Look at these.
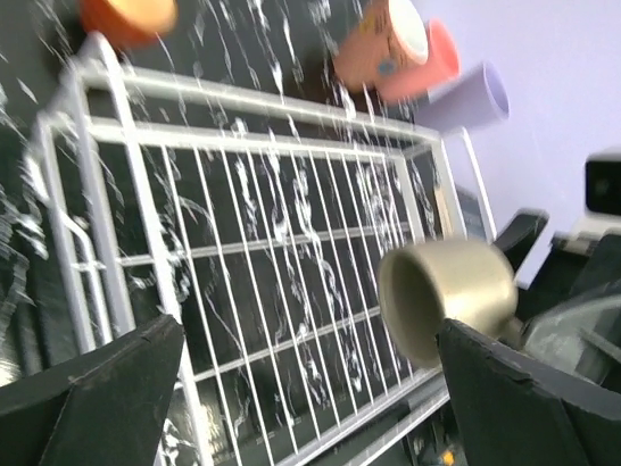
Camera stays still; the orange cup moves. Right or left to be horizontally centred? Right
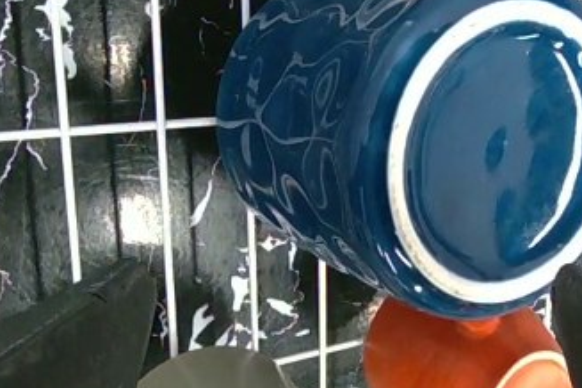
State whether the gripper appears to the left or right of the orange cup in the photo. Left
